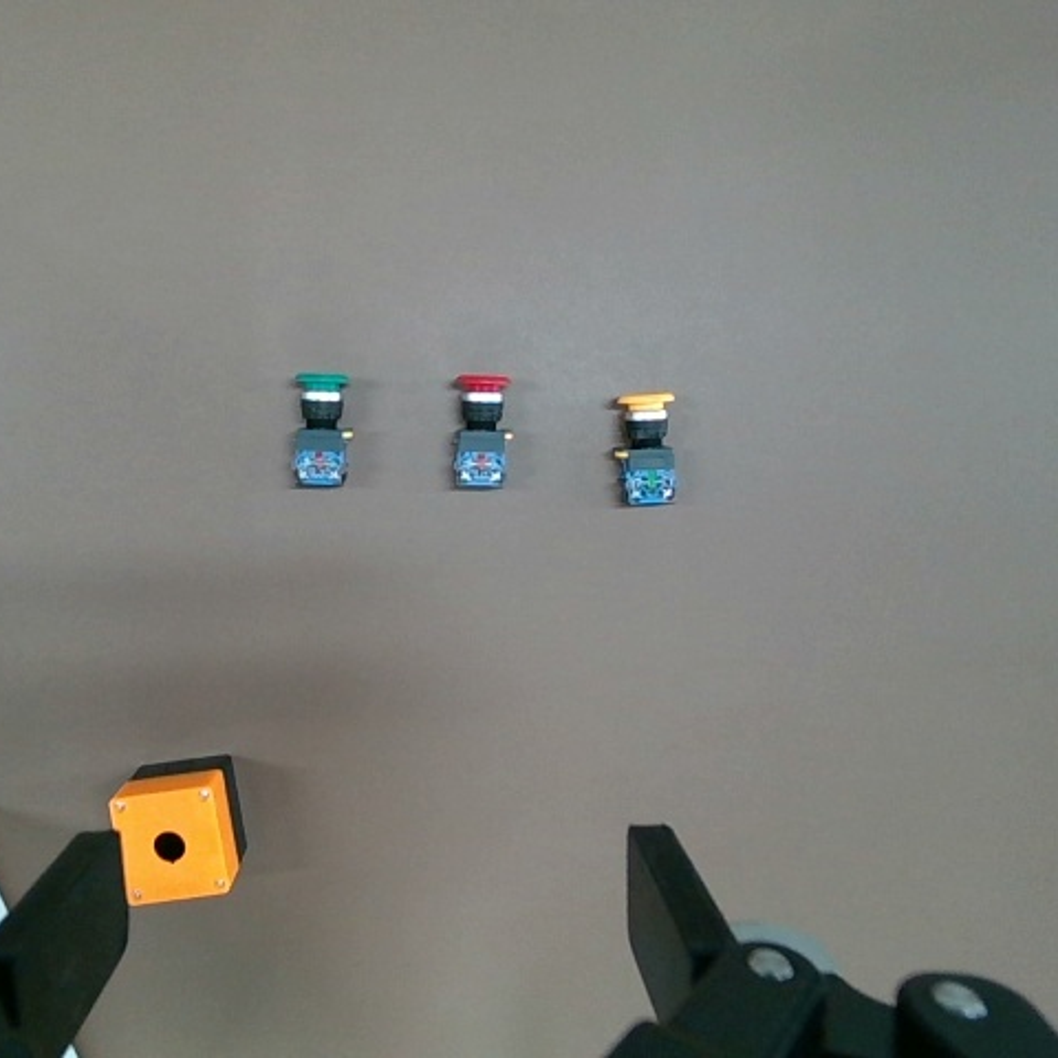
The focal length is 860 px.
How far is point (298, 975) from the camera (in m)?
0.66
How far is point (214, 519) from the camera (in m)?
0.62
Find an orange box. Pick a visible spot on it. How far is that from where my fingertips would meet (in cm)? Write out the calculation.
Where the fingertips would meet: at (376, 843), depth ~ 16.4 cm
Orange box: at (175, 814), depth ~ 58.3 cm
Ahead = object depth - fingertip depth = 58.3 - 16.4 = 41.9 cm
Right of the fingertips ~ -16.6 cm
Down from the fingertips ~ 13.4 cm
Total distance = sqrt(ahead**2 + right**2 + down**2) = sqrt(41.9**2 + (-16.6)**2 + 13.4**2) = 47.0 cm
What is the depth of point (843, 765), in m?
0.65
